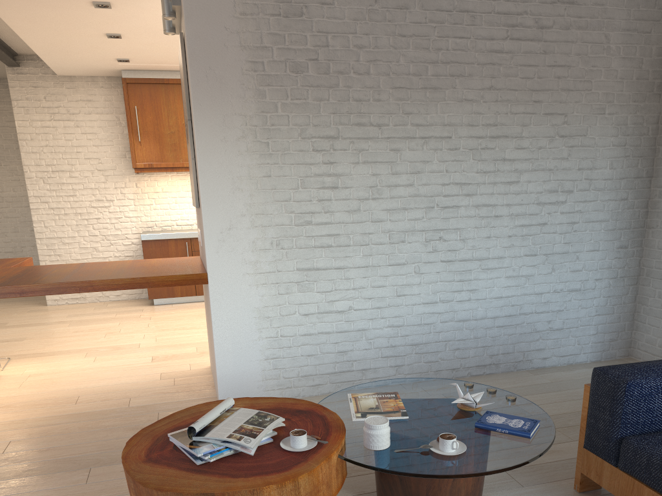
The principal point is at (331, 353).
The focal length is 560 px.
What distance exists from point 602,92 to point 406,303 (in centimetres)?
201

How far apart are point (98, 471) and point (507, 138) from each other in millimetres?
3328

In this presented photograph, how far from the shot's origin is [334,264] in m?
3.77

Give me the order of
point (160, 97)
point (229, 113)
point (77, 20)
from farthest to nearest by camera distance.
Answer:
point (160, 97), point (77, 20), point (229, 113)

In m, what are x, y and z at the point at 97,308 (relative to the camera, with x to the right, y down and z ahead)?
(-3.00, -0.58, 7.27)

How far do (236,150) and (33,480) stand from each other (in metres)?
2.18

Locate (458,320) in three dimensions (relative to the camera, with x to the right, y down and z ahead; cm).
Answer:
(93, -24, 412)

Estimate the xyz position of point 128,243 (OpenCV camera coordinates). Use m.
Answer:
(-2.72, -1.47, 7.57)

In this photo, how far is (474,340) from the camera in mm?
4204

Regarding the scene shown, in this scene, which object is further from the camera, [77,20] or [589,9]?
[77,20]

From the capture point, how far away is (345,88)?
3.48 metres

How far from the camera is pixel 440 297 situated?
13.2ft

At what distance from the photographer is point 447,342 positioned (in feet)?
13.6

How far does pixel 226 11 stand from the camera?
10.5ft

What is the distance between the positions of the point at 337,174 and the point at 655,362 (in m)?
2.15

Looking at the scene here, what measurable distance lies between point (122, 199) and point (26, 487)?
543 centimetres

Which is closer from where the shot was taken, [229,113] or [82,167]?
[229,113]

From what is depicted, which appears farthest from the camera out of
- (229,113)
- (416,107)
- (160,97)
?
(160,97)

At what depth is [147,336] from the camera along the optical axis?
5761mm

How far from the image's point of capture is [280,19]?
3.29 metres

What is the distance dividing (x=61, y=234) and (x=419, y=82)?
553cm

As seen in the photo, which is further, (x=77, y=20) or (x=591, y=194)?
(x=77, y=20)

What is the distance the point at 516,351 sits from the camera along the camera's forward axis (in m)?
4.32
